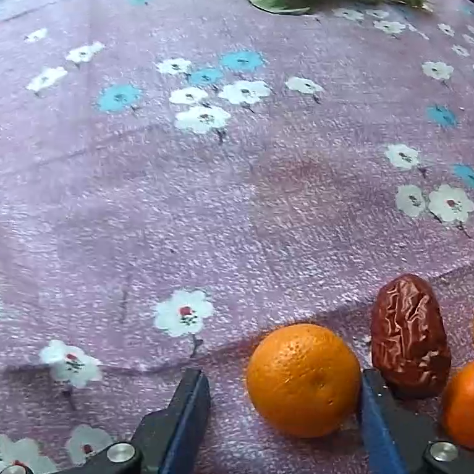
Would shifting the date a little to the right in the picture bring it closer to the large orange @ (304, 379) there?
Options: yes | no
no
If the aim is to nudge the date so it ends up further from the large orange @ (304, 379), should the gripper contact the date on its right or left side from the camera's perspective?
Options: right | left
left
